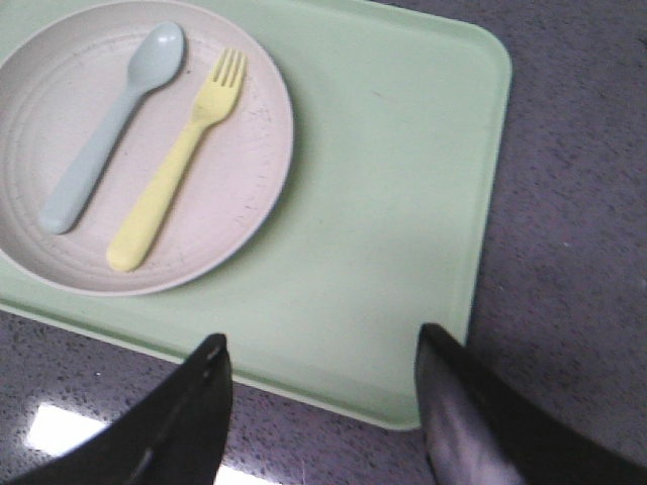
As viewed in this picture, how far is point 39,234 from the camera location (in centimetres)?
30.9

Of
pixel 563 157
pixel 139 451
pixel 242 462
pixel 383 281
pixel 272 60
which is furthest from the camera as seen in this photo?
pixel 272 60

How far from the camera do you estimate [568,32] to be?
0.36m

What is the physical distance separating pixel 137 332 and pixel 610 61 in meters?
0.37

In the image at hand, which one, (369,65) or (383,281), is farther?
(369,65)

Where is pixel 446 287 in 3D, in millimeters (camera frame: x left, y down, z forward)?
(-76, 34, 301)

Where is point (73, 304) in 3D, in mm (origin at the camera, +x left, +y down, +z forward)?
(147, 44, 299)

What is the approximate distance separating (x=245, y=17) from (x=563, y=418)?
33.4 cm

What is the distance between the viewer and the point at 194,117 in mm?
329

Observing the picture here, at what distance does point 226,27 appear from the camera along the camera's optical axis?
13.12 inches

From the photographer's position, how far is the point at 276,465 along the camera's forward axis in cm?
27.5

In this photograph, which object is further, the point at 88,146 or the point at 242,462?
the point at 88,146

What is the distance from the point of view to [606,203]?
1.056 ft

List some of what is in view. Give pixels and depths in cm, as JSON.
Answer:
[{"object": "pale pink plate", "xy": [248, 112], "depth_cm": 33.4}, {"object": "yellow fork", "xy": [173, 172], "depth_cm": 31.7}, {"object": "tray", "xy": [404, 202], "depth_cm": 32.0}, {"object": "light blue spoon", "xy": [106, 131], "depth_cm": 32.3}]

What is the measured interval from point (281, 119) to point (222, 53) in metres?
0.07

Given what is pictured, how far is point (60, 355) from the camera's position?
0.965 ft

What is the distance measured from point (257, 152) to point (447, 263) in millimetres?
140

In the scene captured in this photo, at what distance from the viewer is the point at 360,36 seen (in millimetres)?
359
